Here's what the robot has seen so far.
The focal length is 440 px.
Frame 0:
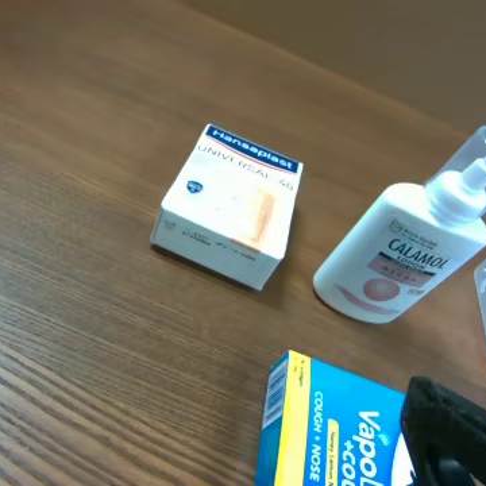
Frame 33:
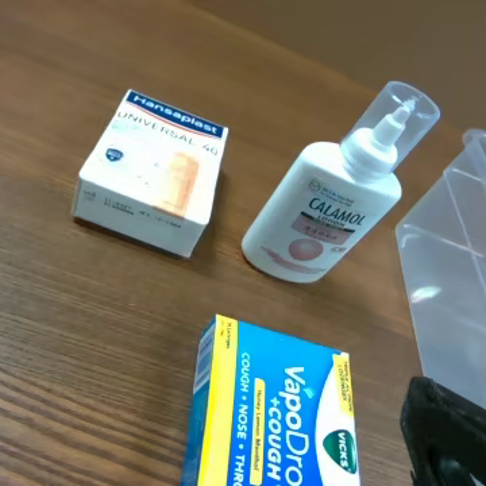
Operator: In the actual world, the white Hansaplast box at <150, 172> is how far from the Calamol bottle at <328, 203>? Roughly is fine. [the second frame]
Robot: 11 cm
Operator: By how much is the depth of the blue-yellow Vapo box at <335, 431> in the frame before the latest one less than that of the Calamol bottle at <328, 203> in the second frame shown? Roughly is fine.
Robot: 4 cm
